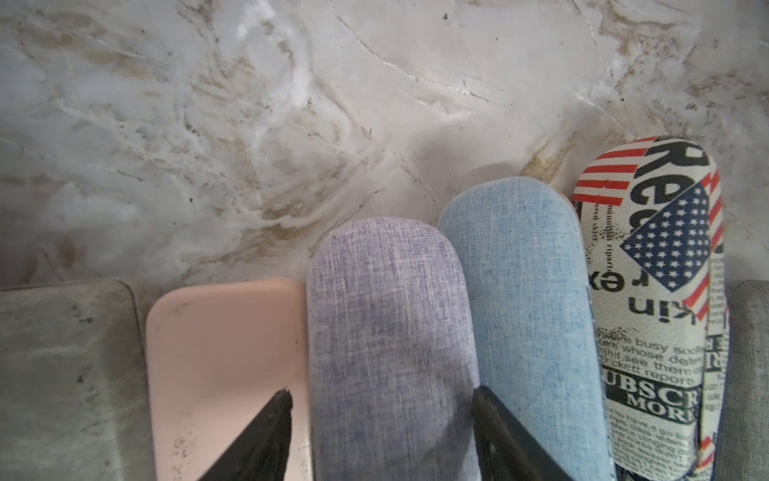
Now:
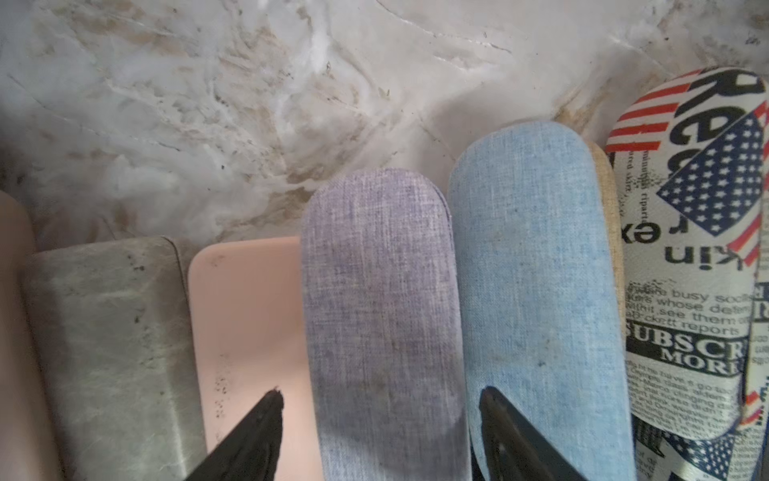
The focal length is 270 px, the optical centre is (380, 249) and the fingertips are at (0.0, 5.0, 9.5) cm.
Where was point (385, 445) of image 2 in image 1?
out of view
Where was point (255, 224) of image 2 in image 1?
[226, 262]
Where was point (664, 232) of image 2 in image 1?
[627, 283]
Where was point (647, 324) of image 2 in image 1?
[614, 369]
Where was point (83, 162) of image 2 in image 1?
[22, 188]
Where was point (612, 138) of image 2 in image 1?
[579, 188]
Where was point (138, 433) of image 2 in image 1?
out of view
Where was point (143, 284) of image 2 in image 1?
[90, 338]
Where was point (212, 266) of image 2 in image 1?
[176, 315]
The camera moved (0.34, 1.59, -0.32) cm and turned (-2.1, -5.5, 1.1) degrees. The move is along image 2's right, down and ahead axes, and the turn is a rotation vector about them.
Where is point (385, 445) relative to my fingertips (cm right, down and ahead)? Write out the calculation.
Match in image 1: out of view, so can't triangulate
Estimated depth ≈ 9.0 cm
Right of the camera ≈ 0.2 cm
Down from the camera ≈ 6.1 cm
Offset = (right, down, depth) − fingertips = (0.2, 6.1, 9.0) − (0.0, 5.0, 9.5) = (0.2, 1.1, -0.5) cm
Between the fingers? yes
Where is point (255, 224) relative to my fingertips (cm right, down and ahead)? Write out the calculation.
Match in image 1: (226, 262)
Lens distortion: small, but non-square pixels can throw off triangulation
Estimated depth ≈ 15.7 cm
Right of the camera = (x − centre x) × depth / focal length = (255 − 380) × 15.7 / 270 = -7.3 cm
Down from the camera = (y − centre y) × depth / focal length = (224 − 249) × 15.7 / 270 = -1.5 cm
Offset = (right, down, depth) − fingertips = (-7.3, -1.5, 15.7) − (0.0, 5.0, 9.5) = (-7.3, -6.5, 6.2) cm
Between the fingers? no
